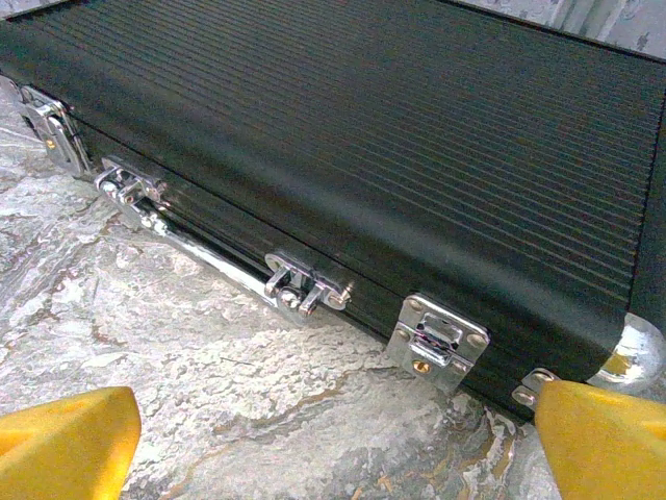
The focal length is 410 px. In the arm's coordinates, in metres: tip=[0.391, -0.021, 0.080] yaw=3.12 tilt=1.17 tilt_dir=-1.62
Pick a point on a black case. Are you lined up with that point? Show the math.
Black case: pixel (395, 136)
Spot straight below the gripper: (329, 473)
Error right in the image ≈ 0.023 m
Error up in the image ≈ 0.099 m
Image right, in the arm's axes = (cos(yaw), sin(yaw)) = (cos(3.12), sin(3.12)) = (-1.000, 0.022)
Image up, in the arm's axes = (-sin(yaw), cos(yaw)) = (-0.022, -1.000)
Move = error right × image right + error up × image up = 0.023 × (-1.000, 0.022) + 0.099 × (-0.022, -1.000) = (-0.025, -0.098) m
Target = tip + move = (0.391, -0.021) + (-0.025, -0.098) = (0.366, -0.119) m
Length of the move = √((-0.025)² + (-0.098)²) = 0.101 m
Lined up (within 0.02 m)? 0.101 ≥ 0.02, so no
